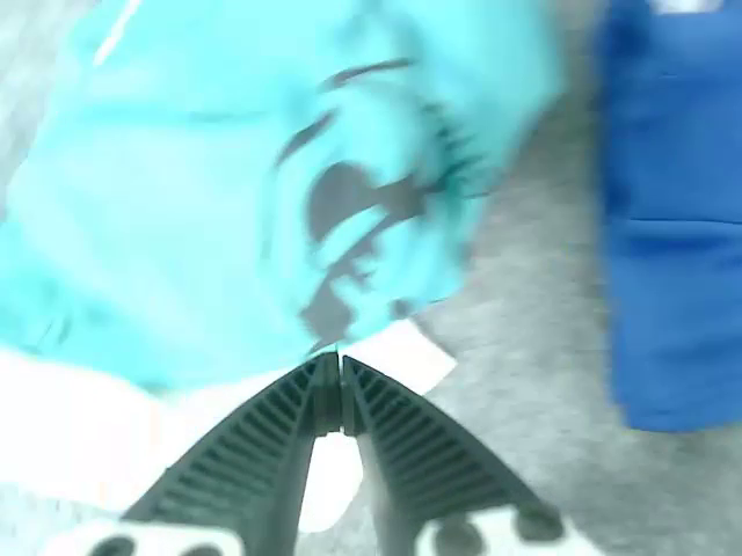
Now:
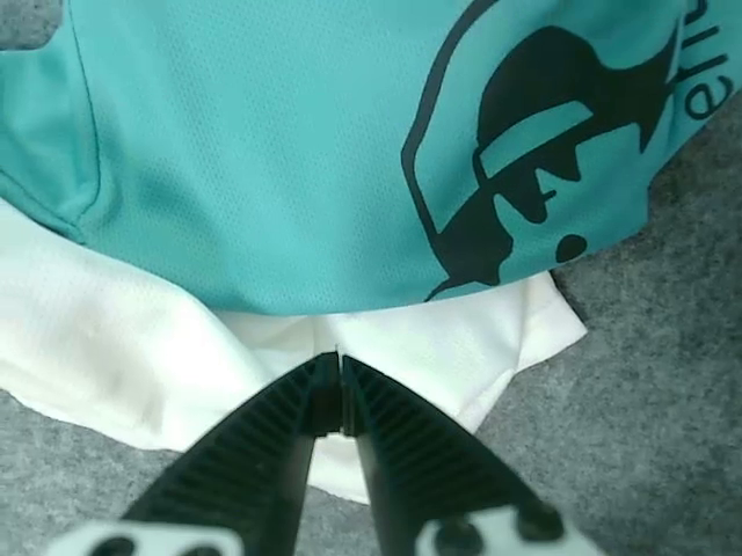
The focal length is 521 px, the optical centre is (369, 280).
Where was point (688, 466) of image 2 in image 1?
[570, 463]
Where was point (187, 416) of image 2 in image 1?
[136, 476]
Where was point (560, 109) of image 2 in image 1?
[360, 216]
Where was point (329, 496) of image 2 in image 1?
hidden
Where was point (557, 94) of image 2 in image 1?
[356, 204]
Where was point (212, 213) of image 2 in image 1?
[134, 324]
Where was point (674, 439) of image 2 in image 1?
[552, 442]
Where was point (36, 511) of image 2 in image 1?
out of view
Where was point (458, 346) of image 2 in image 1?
hidden
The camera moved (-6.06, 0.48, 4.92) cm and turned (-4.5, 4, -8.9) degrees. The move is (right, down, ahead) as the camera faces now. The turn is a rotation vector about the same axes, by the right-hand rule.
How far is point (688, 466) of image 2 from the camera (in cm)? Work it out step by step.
Same point in image 1: (570, 463)
Lens distortion: small
Without the rotation = (570, 463) rotated by (4.5, -4, 8.9) degrees = (499, 439)
Disparity in x = 499 - 688 = -189 px
Pixels from centre = 499 - 369 = 130 px
Depth = (focal length * move right - pixels from centre * move ahead) / disparity = (521 * (-6.06) - 130 * 4.92) / (-189) = (-3157.26 - 639.6) / (-189) = -3796.86 / (-189) = 20.1 cm
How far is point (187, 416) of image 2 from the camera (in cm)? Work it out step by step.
Same point in image 1: (136, 476)
Lens distortion: small
Without the rotation = (136, 476) rotated by (4.5, -4, 8.9) degrees = (72, 396)
Disparity in x = 72 - 187 = -115 px
Pixels from centre = 72 - 369 = -297 px
Depth = (focal length * move right - pixels from centre * move ahead) / disparity = (521 * (-6.06) - (-297) * 4.92) / (-115) = (-3157.26 - (-1461.24)) / (-115) = -1696.02 / (-115) = 14.7 cm
